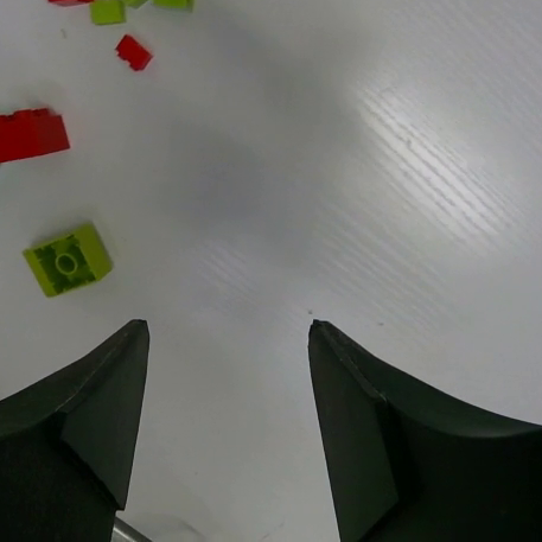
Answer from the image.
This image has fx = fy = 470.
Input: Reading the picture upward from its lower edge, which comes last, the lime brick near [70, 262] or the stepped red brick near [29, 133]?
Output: the stepped red brick
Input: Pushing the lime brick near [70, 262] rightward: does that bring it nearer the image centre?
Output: yes
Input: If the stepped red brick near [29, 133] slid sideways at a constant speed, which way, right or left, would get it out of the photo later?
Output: right
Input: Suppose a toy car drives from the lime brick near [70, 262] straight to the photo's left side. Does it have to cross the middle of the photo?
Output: no
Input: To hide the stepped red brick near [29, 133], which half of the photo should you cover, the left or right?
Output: left
